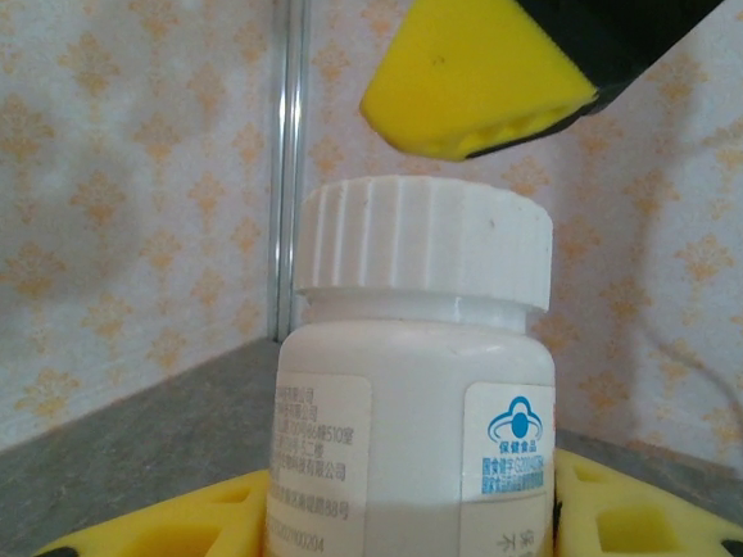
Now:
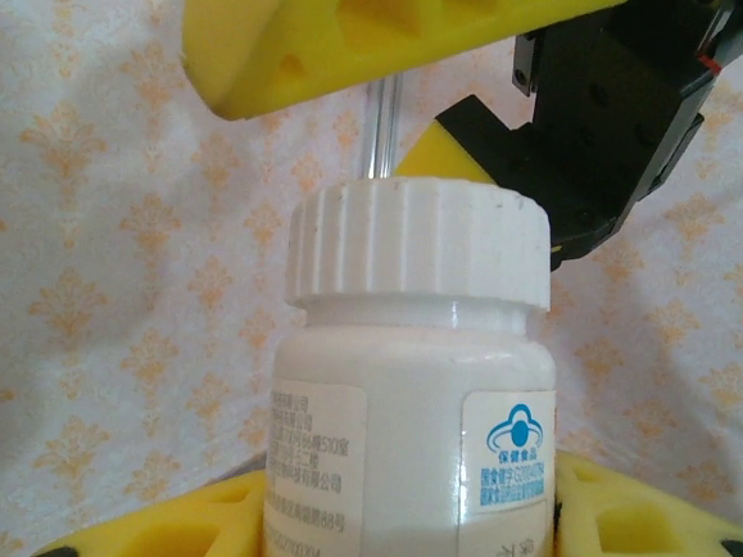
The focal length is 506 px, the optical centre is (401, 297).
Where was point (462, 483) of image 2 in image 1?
moved
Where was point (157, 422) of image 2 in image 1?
[48, 339]
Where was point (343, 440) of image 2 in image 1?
moved
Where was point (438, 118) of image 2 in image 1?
moved
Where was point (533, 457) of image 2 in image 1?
on the gripper
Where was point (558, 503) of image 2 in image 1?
on the gripper
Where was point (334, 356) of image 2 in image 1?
moved
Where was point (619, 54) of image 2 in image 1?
moved
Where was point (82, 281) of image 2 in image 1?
out of view
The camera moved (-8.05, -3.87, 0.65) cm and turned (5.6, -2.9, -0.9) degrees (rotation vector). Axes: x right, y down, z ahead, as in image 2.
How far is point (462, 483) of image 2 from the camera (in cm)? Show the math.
Match in image 1: it moved, so can't triangulate
Estimated depth: about 5.9 cm
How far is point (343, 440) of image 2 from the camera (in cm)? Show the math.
Match in image 1: it moved, so can't triangulate
Estimated depth: about 6.0 cm
